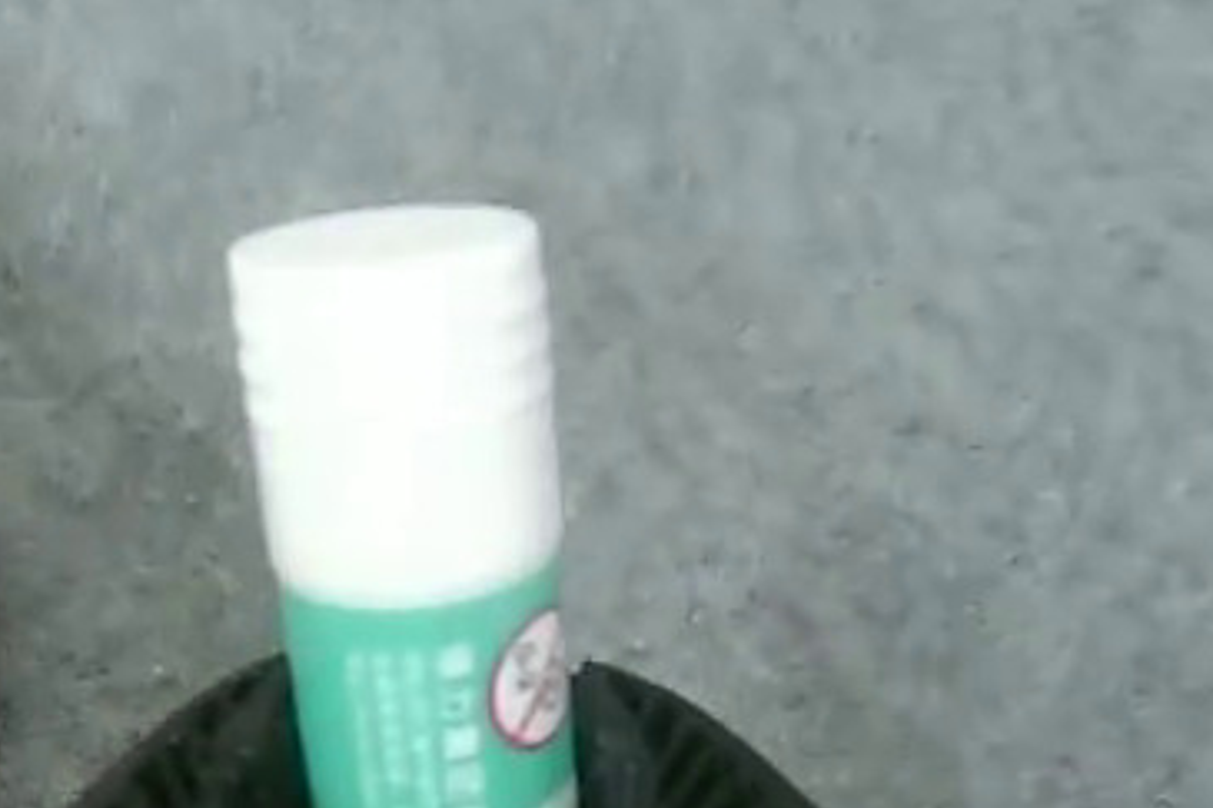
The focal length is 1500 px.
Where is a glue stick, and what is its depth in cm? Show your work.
Pixel: (403, 467)
Edge pixels: (303, 764), (574, 731)
Span in pixels = sqrt((574 - 303)**2 + (764 - 731)**2) = 273 px
Actual span ~ 2.2 cm
Depth = focal length * actual span / span in pixels = 1500 * 2.2 / 273 = 12.1 cm
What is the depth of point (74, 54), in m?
0.241
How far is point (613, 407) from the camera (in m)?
0.260
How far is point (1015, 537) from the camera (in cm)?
27.8
